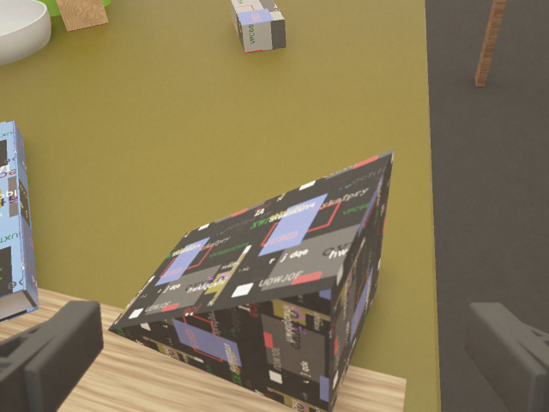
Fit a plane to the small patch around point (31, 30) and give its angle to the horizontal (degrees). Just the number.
87
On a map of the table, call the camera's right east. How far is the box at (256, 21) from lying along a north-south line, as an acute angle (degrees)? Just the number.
8
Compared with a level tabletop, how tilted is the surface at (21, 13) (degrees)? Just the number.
77
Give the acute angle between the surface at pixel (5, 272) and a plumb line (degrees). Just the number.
90
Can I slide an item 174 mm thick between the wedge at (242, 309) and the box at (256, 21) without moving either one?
yes
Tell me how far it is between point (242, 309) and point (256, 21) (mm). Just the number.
362
